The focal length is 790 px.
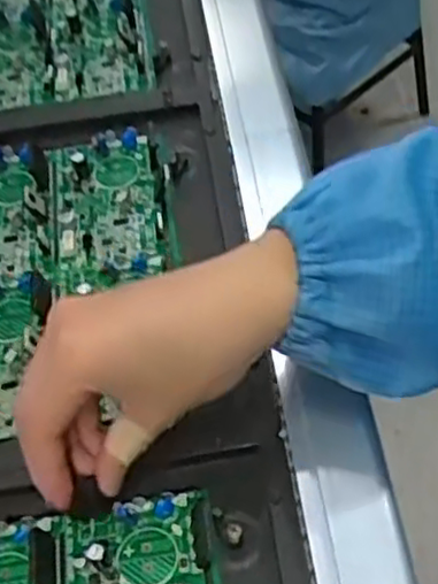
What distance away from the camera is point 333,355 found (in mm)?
360

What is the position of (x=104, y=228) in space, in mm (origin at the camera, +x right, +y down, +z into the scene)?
(-73, -40, 517)

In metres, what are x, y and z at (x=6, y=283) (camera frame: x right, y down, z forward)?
(-0.129, -0.004, 0.497)

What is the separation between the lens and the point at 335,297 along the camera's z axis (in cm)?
34.7

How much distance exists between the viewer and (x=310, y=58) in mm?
1328

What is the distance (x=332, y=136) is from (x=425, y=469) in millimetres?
616

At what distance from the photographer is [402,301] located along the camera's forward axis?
1.106ft

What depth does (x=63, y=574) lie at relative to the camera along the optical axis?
0.38m

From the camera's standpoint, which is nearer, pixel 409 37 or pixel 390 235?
pixel 390 235

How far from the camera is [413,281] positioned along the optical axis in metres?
0.33

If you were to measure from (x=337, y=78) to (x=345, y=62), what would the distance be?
31mm

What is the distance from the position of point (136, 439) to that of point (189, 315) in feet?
0.23

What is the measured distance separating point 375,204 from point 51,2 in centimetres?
42.9

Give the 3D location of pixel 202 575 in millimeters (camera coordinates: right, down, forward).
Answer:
(-8, 138, 375)

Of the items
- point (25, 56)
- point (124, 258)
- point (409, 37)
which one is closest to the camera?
point (124, 258)

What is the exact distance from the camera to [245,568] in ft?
1.23

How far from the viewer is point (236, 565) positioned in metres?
0.38

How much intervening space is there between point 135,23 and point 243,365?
1.187 feet

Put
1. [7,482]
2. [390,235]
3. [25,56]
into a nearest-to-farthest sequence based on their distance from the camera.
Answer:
[390,235]
[7,482]
[25,56]

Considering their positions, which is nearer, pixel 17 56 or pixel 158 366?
pixel 158 366

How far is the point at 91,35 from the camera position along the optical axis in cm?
63.8

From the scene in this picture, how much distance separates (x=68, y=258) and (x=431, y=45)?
126.1 centimetres

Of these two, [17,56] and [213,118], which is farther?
[17,56]
